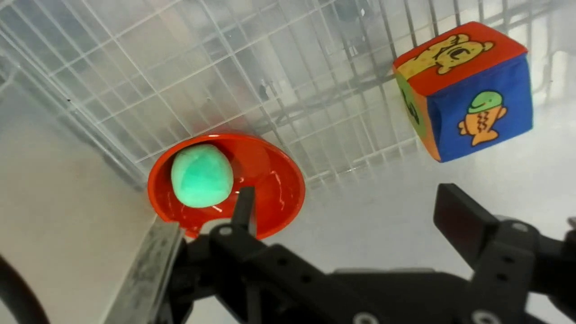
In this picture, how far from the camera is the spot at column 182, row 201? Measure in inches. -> about 13.5 inches
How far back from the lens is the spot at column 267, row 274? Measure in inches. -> about 3.4 inches
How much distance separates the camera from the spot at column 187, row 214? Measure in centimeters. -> about 38.5 centimeters
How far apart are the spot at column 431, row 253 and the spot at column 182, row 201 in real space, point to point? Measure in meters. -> about 0.406 meters
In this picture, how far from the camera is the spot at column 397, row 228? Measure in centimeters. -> about 48.7 centimeters
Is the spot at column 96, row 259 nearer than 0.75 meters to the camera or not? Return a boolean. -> true
